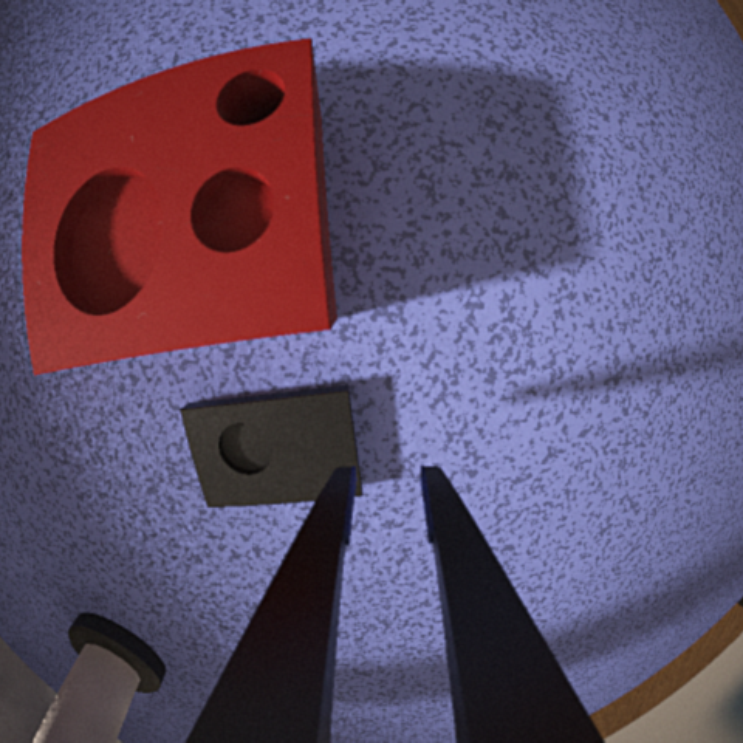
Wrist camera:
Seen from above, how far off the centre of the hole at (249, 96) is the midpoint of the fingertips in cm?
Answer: 13.0
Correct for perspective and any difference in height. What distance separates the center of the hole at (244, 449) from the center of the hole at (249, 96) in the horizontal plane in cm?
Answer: 12.7
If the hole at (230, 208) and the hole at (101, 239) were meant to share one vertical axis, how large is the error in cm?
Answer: 4.5
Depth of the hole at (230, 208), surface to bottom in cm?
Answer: 1.0
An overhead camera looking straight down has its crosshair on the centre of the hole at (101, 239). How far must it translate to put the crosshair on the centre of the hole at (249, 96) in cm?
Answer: 6.2
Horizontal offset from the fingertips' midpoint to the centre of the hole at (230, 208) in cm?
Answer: 9.7
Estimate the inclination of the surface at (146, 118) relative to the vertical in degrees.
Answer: 90
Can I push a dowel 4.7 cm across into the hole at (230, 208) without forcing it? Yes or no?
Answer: no
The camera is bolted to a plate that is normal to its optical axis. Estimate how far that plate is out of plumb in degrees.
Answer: 78
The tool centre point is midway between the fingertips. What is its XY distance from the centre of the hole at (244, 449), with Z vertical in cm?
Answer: 6.0
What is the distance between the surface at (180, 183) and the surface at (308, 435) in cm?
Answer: 10.9
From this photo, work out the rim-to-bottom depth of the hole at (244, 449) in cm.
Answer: 0.5
